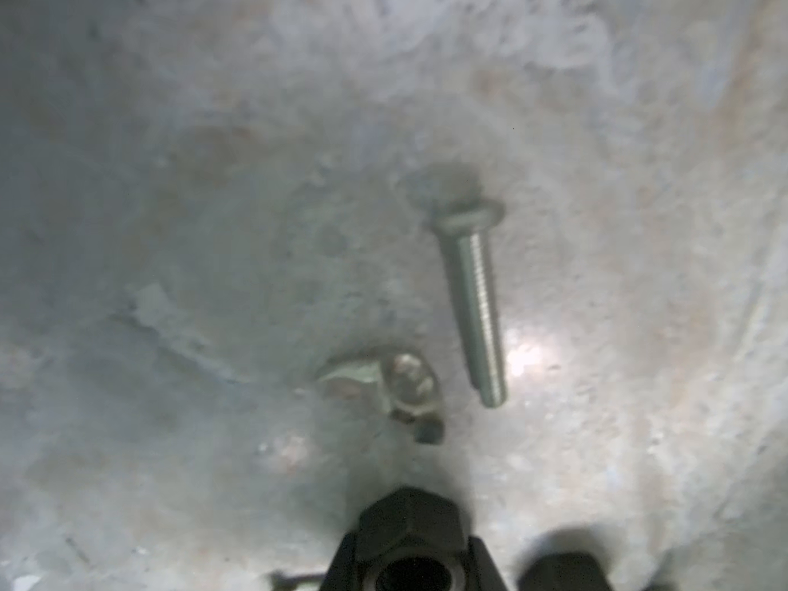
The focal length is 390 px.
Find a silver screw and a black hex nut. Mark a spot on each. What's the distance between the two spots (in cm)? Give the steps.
Silver screw: at (462, 225), depth ≈ 6.6 cm
Black hex nut: at (412, 540), depth ≈ 8.1 cm
Gap in the image plane ≈ 5.9 cm
Depth gap = 8.1 - 6.6 = 1.5 cm
Distance = √(gap in the image plane² + depth gap²) = √(5.9² + 1.5²) = 6.1 cm
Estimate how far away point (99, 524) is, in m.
0.092
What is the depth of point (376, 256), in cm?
6.8
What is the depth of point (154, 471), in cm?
8.7
